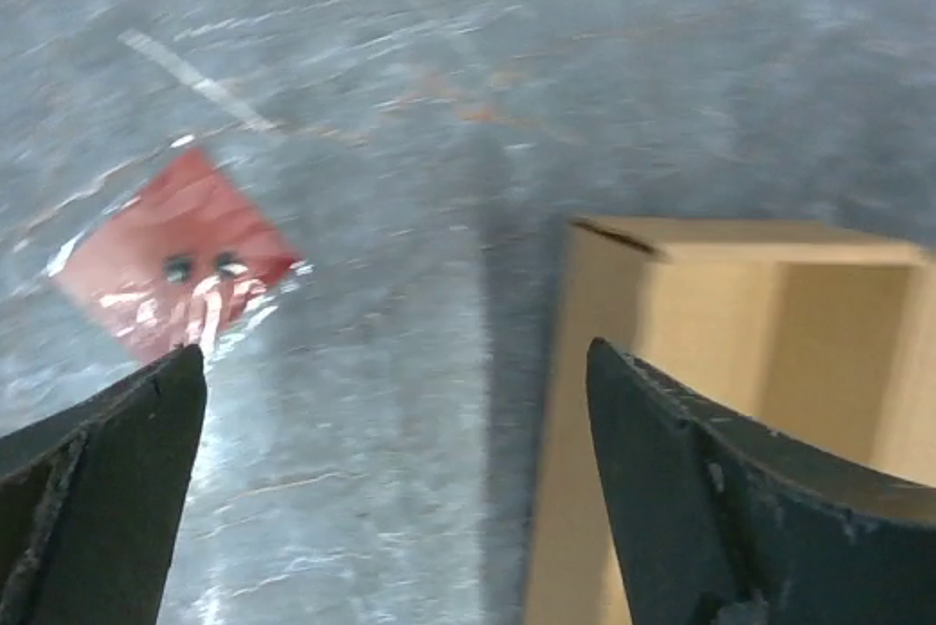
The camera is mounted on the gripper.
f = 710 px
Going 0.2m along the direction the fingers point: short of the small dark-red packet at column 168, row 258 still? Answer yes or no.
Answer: no
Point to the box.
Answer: column 717, row 380
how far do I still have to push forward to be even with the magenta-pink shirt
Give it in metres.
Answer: not visible
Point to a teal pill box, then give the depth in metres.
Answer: teal pill box not visible
